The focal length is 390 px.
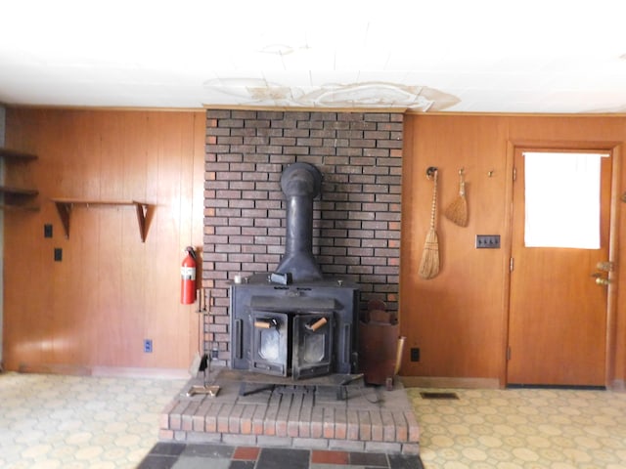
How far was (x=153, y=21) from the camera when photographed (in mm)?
1723

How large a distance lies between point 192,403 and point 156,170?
1710 mm

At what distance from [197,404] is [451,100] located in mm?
2550

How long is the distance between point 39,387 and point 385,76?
3.18 metres

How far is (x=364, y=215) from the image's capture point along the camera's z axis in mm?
2846

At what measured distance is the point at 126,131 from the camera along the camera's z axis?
2990 mm

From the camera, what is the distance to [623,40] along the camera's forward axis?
5.86 ft

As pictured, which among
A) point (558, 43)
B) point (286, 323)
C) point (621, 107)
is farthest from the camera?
point (621, 107)

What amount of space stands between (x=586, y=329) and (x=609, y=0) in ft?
7.72

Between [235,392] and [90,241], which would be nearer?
[235,392]

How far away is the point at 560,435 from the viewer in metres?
2.30

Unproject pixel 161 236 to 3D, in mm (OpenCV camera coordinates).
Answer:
(-1168, 19, 3002)

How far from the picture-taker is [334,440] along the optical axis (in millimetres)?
2137

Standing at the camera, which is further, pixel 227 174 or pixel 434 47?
pixel 227 174

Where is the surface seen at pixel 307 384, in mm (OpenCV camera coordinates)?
(-32, 887, 2295)

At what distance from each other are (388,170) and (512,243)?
1092 mm

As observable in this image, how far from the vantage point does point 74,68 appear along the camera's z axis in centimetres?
226

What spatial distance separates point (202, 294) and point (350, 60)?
1.91m

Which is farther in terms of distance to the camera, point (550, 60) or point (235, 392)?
point (235, 392)

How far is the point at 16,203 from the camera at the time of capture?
301 centimetres

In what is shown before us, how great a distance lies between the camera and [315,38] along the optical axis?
6.00 feet

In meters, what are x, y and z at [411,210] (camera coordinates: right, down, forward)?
(0.74, -0.18, 2.93)

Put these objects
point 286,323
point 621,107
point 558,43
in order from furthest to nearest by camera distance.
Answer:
point 621,107 → point 286,323 → point 558,43
